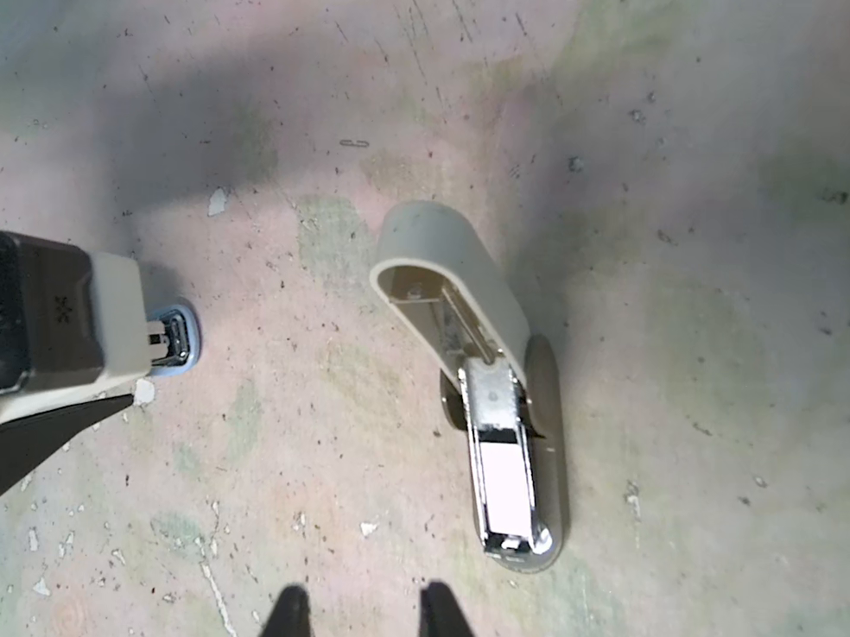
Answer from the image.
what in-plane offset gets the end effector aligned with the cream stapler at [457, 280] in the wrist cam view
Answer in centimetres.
2.4 centimetres right; 3.1 centimetres up
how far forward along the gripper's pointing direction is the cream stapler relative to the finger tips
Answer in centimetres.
5.1 centimetres
